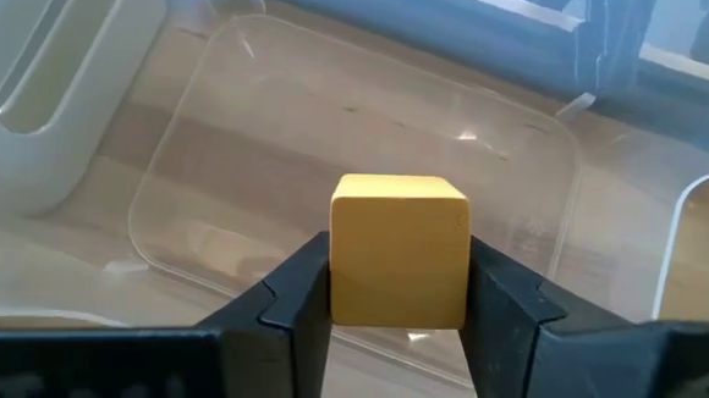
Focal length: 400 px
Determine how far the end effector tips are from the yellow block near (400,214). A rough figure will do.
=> 0.03 meters
